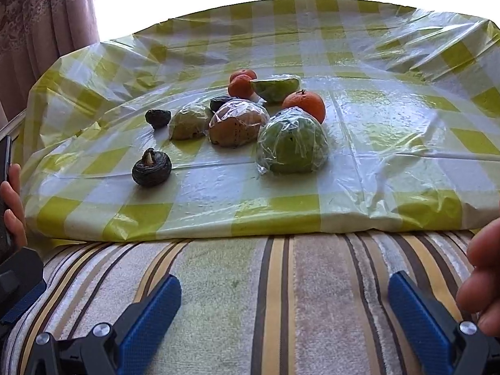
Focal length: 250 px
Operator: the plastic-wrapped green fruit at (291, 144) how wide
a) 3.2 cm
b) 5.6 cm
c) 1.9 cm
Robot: b) 5.6 cm
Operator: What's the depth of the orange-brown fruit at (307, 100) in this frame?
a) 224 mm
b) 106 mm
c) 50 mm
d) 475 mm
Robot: a) 224 mm
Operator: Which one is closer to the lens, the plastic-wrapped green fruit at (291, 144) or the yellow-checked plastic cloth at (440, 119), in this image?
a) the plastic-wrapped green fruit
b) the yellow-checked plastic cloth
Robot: a) the plastic-wrapped green fruit
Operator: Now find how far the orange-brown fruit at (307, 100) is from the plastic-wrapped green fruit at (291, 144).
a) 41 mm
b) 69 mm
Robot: b) 69 mm
